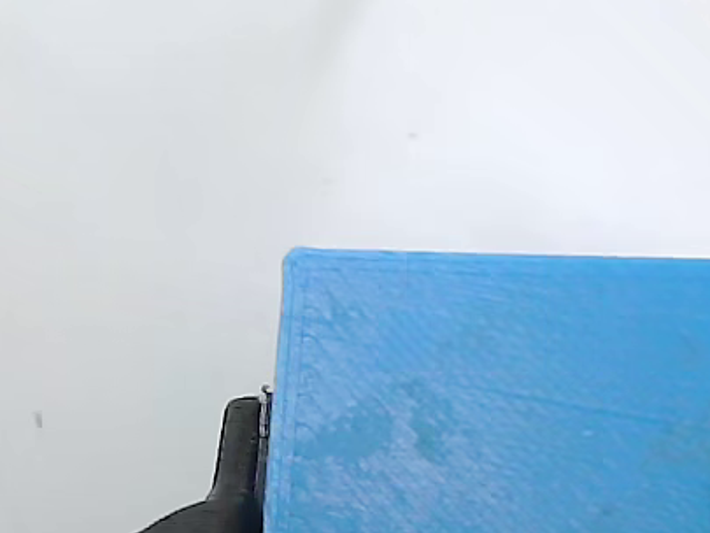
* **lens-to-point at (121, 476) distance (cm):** 16.8
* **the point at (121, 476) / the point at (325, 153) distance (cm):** 5.6
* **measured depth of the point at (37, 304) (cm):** 18.1
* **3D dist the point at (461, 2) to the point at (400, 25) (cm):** 1.0
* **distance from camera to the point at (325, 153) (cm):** 18.0
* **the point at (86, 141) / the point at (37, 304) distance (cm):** 2.9
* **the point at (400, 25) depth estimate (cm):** 18.4
